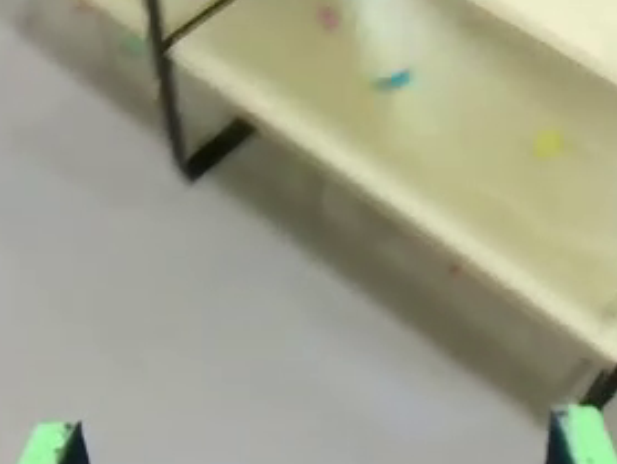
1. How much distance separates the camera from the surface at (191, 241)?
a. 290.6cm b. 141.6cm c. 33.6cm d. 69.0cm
d
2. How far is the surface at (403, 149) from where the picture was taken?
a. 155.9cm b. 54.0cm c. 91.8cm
b
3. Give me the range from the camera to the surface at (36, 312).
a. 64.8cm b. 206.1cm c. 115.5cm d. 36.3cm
a
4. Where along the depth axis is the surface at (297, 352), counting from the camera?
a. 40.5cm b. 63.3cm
b
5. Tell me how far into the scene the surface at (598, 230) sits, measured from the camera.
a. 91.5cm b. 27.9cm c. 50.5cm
c
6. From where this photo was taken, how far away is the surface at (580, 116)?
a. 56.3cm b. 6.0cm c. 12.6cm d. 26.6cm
a
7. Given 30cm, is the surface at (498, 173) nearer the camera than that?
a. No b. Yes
a
